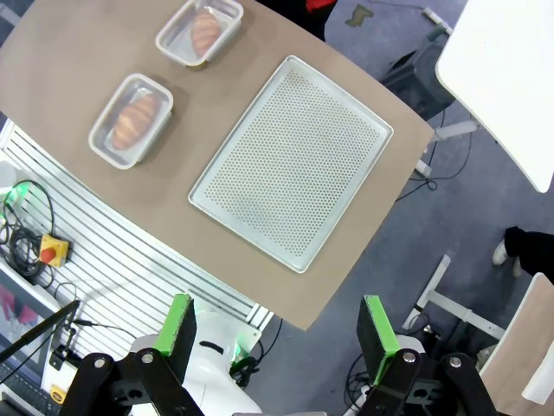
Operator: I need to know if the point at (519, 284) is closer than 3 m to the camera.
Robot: yes
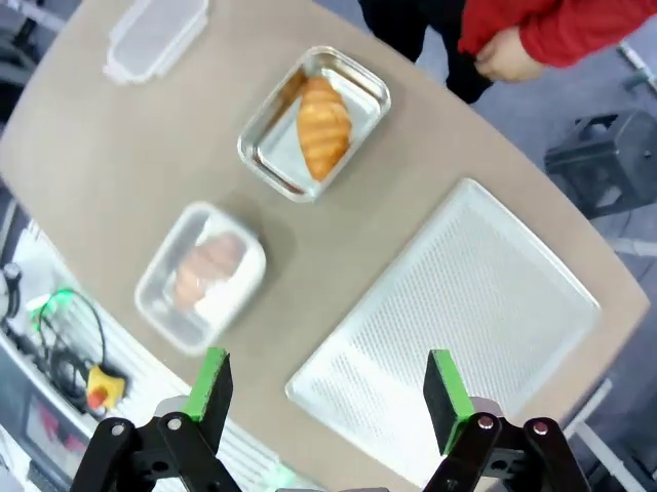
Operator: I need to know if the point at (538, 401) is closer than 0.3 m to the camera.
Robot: no
